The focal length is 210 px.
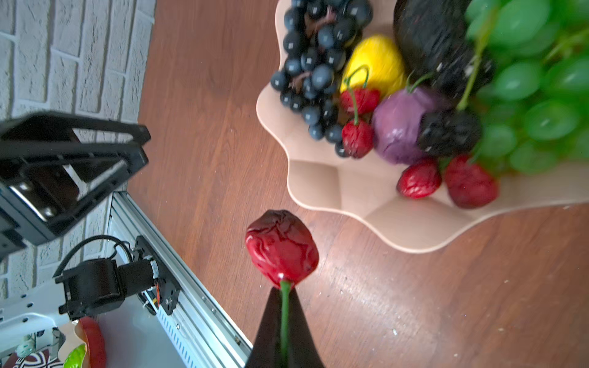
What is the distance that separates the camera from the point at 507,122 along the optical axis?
0.115 metres

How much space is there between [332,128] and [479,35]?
101 mm

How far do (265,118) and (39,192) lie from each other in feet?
0.621

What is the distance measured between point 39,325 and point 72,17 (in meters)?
0.584

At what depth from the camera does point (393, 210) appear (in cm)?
16.2

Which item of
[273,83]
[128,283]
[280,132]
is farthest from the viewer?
[128,283]

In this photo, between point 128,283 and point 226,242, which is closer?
point 226,242

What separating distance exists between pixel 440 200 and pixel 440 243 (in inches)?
1.35

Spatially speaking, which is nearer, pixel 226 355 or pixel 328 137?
pixel 328 137

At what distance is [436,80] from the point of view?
13.6 cm

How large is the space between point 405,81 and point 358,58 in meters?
0.043

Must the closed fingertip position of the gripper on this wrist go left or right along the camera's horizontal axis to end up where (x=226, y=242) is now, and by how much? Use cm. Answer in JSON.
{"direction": "left", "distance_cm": 9.4}

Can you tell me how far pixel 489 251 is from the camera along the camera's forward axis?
166mm

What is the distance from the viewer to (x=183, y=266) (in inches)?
16.83

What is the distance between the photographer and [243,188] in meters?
0.326

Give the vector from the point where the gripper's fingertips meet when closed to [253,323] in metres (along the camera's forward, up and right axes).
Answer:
(0.217, -0.153, -0.045)

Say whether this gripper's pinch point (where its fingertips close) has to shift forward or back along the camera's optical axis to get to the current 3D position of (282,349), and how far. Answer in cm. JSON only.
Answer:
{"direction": "back", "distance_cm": 3.3}

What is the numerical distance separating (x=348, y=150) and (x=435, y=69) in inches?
2.96

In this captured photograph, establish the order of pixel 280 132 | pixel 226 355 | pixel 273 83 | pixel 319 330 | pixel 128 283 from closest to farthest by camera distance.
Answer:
pixel 273 83
pixel 280 132
pixel 319 330
pixel 226 355
pixel 128 283

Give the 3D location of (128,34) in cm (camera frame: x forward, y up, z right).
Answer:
(55.1, 36.3, -41.4)

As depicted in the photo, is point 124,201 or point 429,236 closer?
point 429,236

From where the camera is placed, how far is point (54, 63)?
1.534 feet

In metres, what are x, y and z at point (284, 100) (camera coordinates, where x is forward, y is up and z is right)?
(0.209, 0.074, 0.000)

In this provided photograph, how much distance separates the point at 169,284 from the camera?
430mm

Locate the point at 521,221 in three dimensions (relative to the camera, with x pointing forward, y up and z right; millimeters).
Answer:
(156, -30, 180)

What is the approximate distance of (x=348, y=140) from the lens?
0.170m

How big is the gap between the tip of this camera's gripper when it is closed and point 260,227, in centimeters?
3.1
